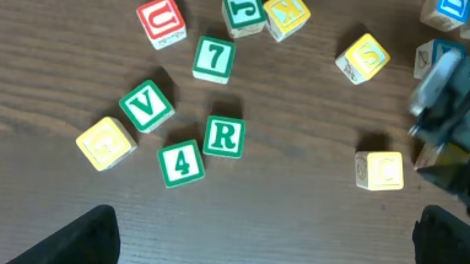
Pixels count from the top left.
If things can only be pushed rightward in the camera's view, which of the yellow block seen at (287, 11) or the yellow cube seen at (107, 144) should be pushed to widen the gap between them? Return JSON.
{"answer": "the yellow block"}

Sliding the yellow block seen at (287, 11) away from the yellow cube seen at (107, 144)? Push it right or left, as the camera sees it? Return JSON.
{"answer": "right"}

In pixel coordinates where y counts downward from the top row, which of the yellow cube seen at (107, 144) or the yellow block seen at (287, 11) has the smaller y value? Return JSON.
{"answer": "the yellow block"}

